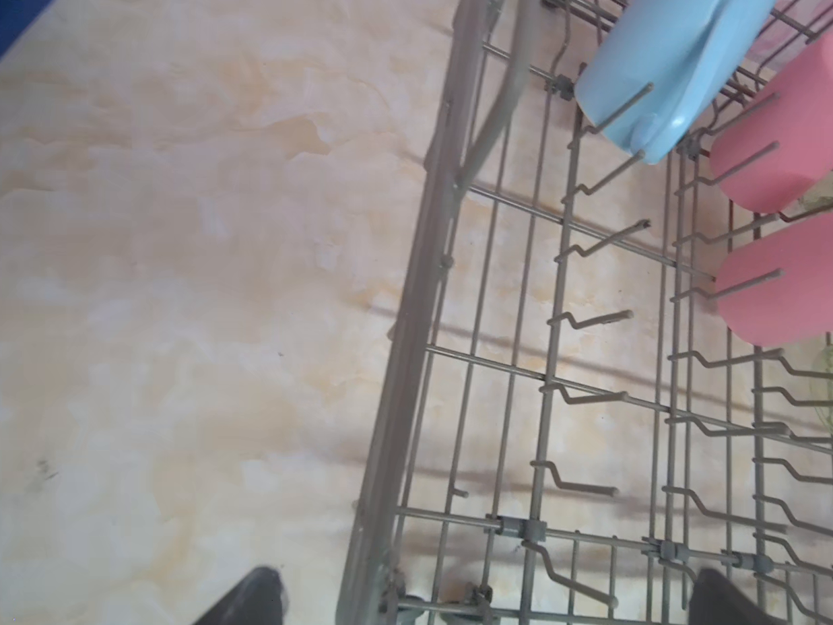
Question: Is moving the gripper left a move away from the dish rack at 616,593?
[a] Yes
[b] No
Answer: [a] Yes

Question: Is it true that advancing the gripper 36 cm would make its fingertips overshoot the dish rack at 616,593?
[a] Yes
[b] No
Answer: [a] Yes

